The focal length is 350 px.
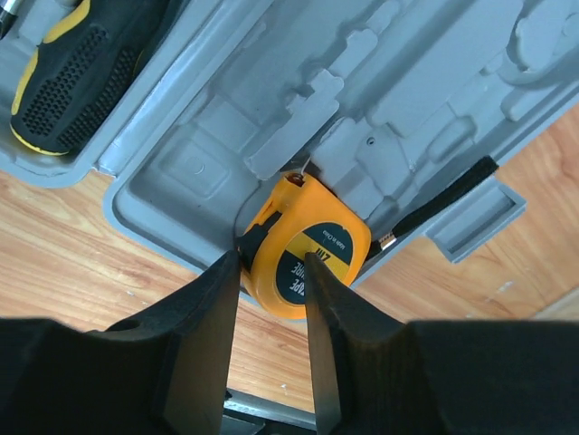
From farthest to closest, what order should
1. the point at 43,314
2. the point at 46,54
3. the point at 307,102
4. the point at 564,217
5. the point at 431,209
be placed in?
the point at 564,217 → the point at 43,314 → the point at 431,209 → the point at 307,102 → the point at 46,54

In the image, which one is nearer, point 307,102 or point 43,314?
point 307,102

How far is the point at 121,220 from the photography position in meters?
0.137

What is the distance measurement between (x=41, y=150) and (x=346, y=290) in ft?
0.350

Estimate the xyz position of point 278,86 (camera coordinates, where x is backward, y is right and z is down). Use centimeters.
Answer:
(-13.6, -0.3, -5.0)

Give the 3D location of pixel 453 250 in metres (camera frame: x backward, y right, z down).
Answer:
(-0.160, 0.076, 0.016)

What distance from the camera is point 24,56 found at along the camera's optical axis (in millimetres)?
112

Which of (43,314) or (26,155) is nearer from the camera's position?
(26,155)

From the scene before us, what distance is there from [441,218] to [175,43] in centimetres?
13.1

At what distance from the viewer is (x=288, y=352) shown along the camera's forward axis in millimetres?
238

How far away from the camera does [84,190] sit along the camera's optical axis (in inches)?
5.90

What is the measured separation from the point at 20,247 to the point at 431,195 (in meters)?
0.192

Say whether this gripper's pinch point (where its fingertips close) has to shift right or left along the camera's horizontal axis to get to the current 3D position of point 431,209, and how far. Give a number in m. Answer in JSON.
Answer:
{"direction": "right", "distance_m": 0.071}

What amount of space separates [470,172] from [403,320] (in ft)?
0.435

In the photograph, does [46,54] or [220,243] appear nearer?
[46,54]

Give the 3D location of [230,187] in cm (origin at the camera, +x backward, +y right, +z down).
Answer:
(-15.6, -2.5, -1.2)

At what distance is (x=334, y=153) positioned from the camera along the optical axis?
145mm

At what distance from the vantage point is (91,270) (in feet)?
0.565

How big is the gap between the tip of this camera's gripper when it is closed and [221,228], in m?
0.032

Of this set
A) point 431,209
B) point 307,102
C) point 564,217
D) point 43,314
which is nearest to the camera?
point 307,102

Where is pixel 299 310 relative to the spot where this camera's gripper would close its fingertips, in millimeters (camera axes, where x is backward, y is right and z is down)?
(-5, 12, 22)

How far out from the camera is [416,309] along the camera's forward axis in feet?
0.790

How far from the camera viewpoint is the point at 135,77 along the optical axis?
0.371ft

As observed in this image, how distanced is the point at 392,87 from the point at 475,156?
58 mm

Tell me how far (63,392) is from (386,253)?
0.493 feet

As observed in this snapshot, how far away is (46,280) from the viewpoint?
170mm

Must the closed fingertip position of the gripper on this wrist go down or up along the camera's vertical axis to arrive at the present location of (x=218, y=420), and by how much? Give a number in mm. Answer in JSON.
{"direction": "down", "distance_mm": 43}
